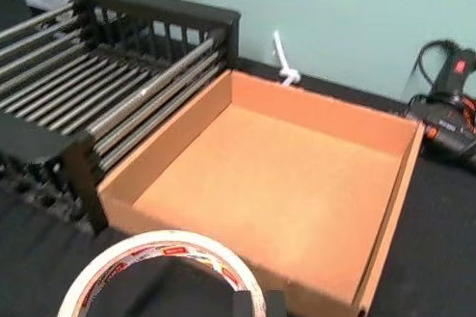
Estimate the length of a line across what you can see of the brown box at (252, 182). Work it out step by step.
Physical size ≈ 20.0 cm
Opposite edges: (143, 143), (392, 234)
Size in the image = sqrt((392 - 143)^2 + (234 - 143)^2) = 265 px
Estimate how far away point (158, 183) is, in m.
0.33
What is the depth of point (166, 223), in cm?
25.5
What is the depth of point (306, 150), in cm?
36.5
